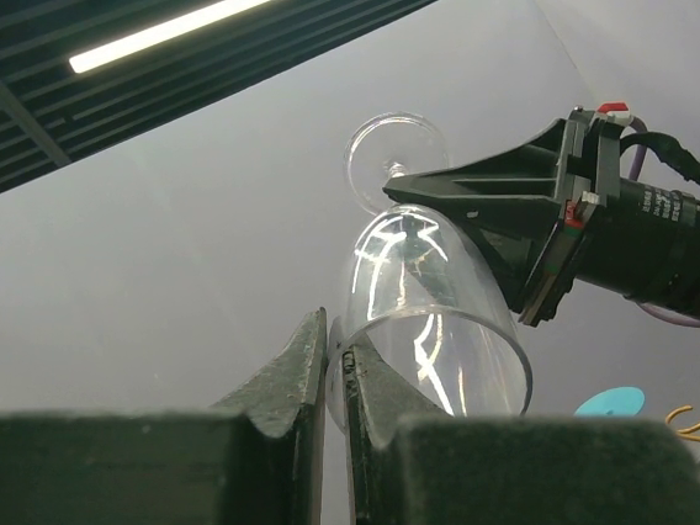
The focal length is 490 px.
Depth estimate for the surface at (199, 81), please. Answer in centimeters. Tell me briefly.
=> The surface at (199, 81) appears at a camera distance of 279.9 centimeters.
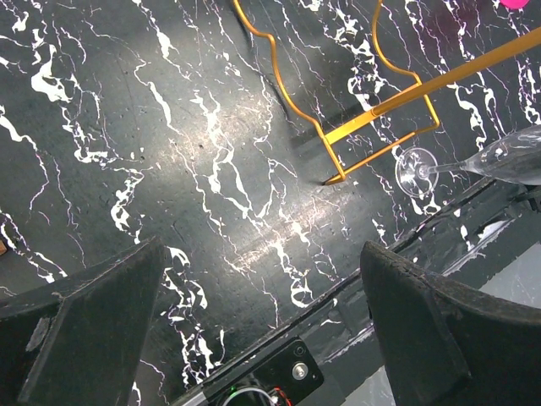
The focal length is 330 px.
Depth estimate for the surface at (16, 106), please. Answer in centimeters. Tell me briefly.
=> The surface at (16, 106) appears at a camera distance of 32.4 centimeters.
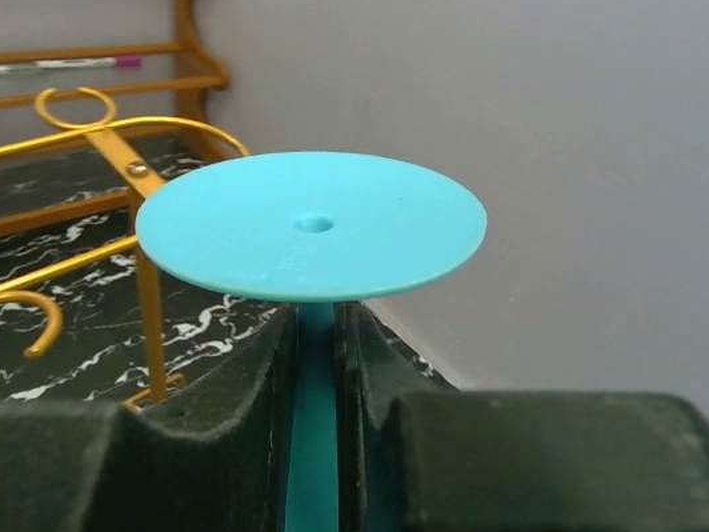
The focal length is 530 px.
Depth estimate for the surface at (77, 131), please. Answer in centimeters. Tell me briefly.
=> The surface at (77, 131) appears at a camera distance of 23.8 centimeters.
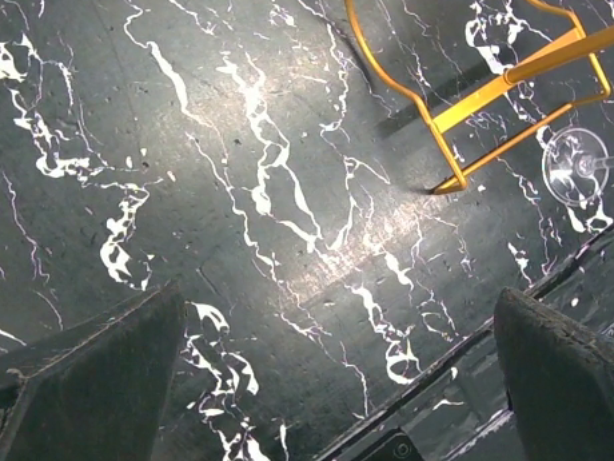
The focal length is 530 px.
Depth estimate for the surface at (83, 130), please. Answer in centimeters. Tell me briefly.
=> The surface at (83, 130) appears at a camera distance of 35.2 centimeters.
